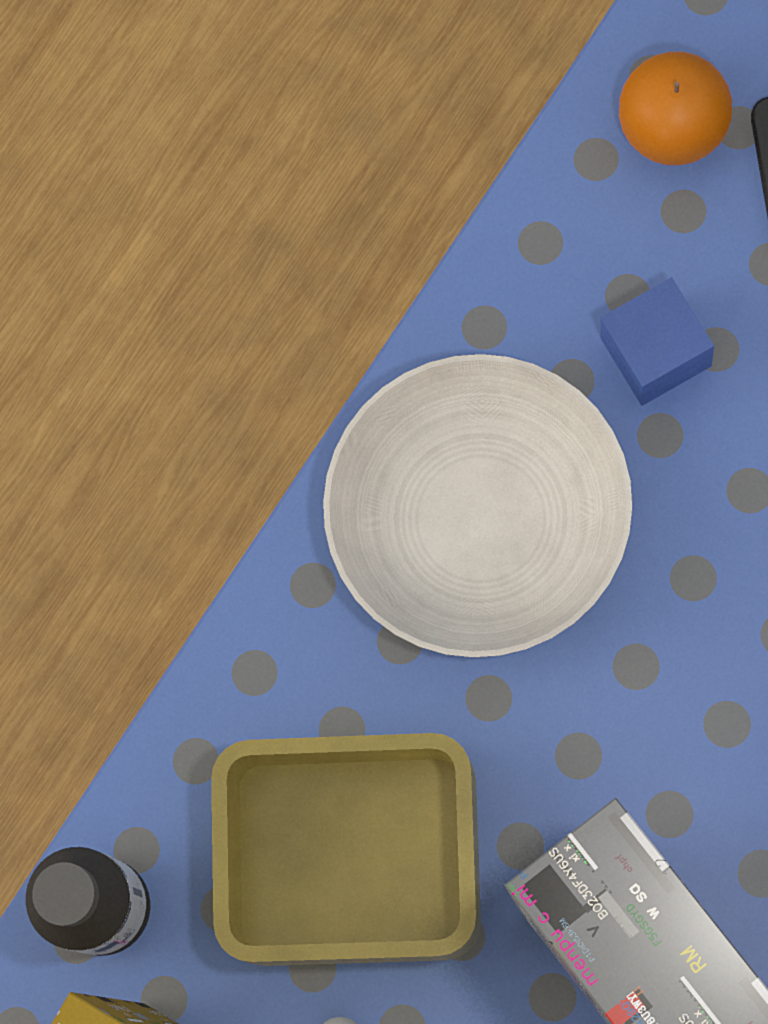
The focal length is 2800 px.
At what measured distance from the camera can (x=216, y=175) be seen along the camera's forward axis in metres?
2.445

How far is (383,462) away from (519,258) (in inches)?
5.32

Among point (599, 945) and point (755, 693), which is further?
point (755, 693)

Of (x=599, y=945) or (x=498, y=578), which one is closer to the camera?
(x=599, y=945)

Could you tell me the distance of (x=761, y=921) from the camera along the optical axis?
1.414 meters

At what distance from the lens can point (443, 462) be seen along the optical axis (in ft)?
4.822

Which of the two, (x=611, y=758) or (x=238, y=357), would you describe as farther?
(x=238, y=357)

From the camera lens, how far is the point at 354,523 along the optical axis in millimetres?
1449

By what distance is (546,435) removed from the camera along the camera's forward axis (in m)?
1.459

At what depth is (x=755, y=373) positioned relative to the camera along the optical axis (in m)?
1.470

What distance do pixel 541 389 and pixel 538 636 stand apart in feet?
0.430

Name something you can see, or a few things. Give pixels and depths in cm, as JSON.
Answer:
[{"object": "bowl", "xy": [477, 505], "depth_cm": 146.4}, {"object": "cube", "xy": [656, 341], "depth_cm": 143.4}]

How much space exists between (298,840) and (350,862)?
0.096ft

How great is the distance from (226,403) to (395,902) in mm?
1028

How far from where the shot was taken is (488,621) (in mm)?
1441

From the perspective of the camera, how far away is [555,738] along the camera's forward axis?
56.71 inches

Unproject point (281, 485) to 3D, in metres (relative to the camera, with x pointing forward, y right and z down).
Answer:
(2.385, -0.087, -0.023)

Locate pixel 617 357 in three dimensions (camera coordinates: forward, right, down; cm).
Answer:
(145.8, 12.2, -8.1)
